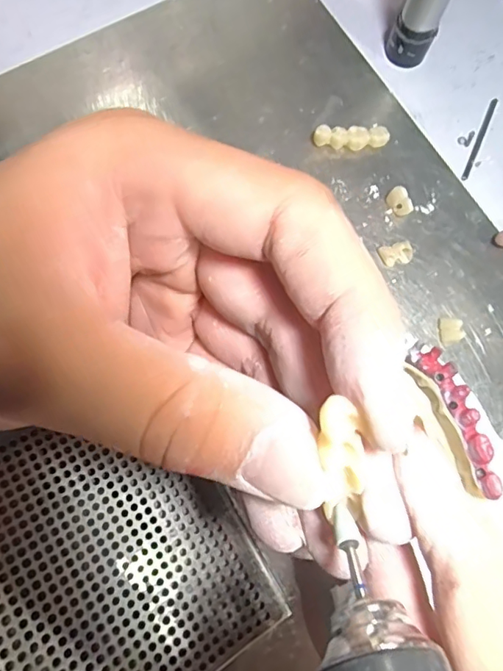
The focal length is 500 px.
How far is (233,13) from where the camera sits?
0.730 ft

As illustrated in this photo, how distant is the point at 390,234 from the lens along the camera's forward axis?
0.681ft

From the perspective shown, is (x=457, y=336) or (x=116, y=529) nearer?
(x=116, y=529)

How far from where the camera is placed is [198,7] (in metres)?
0.225

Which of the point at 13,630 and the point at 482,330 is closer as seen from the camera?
the point at 13,630

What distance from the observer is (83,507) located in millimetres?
170

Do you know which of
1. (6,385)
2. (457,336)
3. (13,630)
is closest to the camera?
(6,385)

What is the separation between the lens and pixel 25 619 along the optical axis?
0.152 metres

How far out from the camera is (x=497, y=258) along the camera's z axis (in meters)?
0.206

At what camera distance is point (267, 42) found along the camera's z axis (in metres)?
0.220

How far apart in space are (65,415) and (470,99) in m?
0.224

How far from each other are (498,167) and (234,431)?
189mm

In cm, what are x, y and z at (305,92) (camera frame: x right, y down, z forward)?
(2.4, -11.0, 21.7)

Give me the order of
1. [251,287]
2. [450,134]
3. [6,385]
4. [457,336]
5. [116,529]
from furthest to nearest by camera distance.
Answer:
[450,134] → [457,336] → [116,529] → [251,287] → [6,385]

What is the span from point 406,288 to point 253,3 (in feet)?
0.504

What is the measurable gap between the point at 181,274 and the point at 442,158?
0.154 meters

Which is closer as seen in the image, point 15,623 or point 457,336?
point 15,623

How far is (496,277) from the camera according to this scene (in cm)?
20.5

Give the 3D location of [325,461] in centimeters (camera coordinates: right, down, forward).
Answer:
(1.3, 2.2, 9.2)

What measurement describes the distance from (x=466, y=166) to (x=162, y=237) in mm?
166

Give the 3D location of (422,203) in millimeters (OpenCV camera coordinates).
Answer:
(73, -57, 209)

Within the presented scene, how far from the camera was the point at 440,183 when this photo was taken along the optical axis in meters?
0.213

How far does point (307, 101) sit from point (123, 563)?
19.7 centimetres
